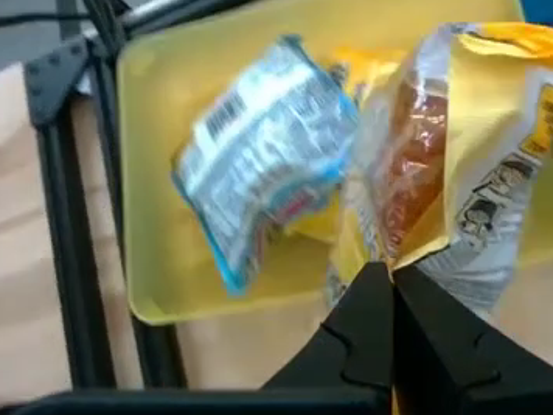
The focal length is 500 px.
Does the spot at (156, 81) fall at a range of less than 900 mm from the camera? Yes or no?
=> yes
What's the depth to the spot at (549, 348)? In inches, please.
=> 11.1 in, roughly.
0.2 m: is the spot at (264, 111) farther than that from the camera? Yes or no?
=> yes
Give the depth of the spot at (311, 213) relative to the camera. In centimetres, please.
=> 29.8 cm, roughly.
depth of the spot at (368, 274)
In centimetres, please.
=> Around 9.7 cm.
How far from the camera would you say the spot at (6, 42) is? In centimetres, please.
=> I'd estimate 161.0 cm.
